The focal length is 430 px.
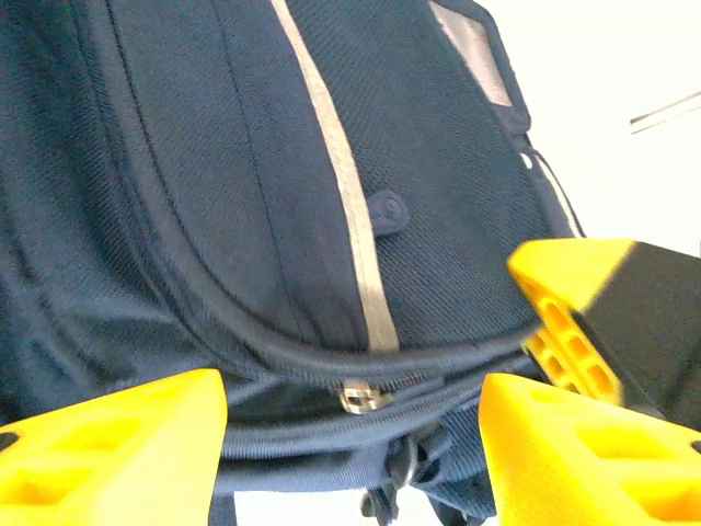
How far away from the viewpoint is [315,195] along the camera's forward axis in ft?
0.42

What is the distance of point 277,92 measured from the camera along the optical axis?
0.13m

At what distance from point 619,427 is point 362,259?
2.95 inches

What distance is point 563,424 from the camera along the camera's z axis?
69mm

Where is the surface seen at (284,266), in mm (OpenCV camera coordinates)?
(-19, 2, 124)

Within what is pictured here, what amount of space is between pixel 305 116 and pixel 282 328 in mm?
65

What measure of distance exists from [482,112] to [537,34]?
18.60 inches

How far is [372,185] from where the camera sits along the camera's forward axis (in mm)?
140

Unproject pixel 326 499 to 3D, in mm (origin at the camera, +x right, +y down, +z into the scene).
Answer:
(-14, 149, 266)

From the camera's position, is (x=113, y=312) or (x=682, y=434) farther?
(x=113, y=312)

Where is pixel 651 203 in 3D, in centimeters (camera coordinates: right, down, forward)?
(48.0, -9.2, 67.4)

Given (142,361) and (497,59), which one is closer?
(142,361)

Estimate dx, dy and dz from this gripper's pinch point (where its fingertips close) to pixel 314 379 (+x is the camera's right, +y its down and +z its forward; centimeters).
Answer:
(-1.0, 0.3, 2.3)

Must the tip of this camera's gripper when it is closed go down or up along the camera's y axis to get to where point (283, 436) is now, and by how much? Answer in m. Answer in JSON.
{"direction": "down", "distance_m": 0.026}

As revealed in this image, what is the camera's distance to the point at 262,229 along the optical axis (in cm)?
12.4

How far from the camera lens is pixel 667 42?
56.7 centimetres

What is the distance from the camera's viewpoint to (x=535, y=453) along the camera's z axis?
0.226ft

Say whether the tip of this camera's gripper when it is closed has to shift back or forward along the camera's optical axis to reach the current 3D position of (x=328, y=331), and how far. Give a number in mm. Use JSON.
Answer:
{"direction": "forward", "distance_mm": 26}

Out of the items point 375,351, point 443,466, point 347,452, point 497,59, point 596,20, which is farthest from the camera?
point 596,20

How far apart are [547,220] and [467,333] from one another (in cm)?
7.0

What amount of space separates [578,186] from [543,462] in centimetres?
56.1

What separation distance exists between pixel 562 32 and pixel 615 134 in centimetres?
18.1

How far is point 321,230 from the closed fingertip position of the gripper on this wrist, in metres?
0.05

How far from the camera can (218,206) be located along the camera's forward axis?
0.12 m

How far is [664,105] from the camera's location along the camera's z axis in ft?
2.22

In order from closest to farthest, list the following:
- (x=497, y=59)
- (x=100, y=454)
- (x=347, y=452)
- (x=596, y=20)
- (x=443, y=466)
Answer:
(x=100, y=454) < (x=347, y=452) < (x=443, y=466) < (x=497, y=59) < (x=596, y=20)

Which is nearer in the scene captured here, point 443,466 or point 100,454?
point 100,454
